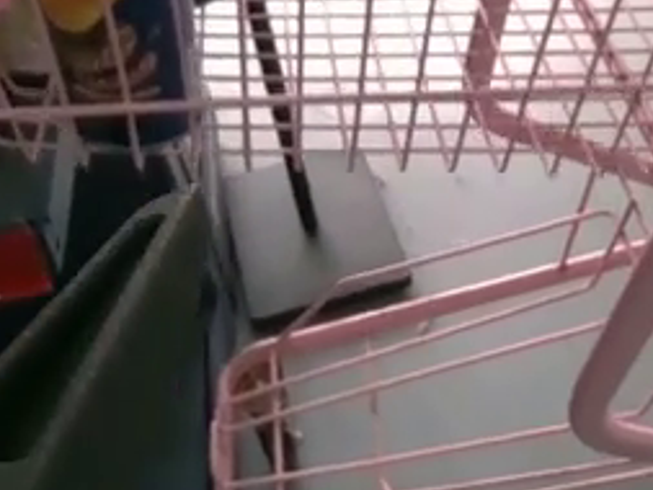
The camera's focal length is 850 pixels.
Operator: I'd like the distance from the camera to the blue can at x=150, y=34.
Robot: approx. 38.5 centimetres
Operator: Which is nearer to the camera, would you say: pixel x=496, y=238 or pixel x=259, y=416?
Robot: pixel x=259, y=416
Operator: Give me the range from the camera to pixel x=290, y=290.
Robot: approx. 114.0 centimetres
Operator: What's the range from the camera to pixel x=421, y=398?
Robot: approx. 102.9 centimetres
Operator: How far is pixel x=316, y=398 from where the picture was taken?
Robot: approx. 103.2 centimetres
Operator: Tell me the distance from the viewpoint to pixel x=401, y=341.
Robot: approx. 105.8 centimetres
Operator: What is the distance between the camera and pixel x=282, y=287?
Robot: approx. 114.1 centimetres
